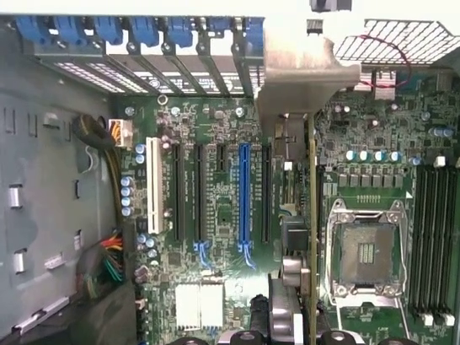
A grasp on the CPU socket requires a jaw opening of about 7.5 centimetres.
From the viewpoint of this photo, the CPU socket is 31.5 centimetres away.
